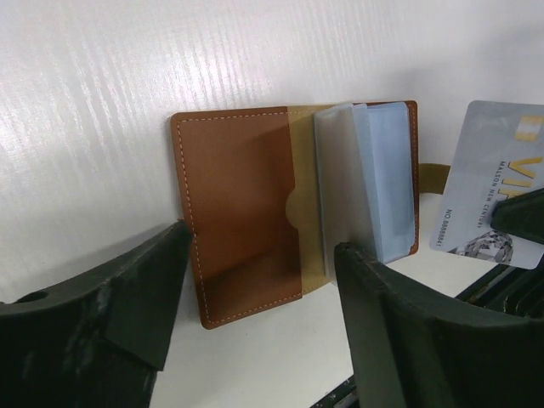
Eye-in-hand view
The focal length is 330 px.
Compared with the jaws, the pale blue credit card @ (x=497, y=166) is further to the right in the image.
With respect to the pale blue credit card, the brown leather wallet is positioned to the left in the frame.
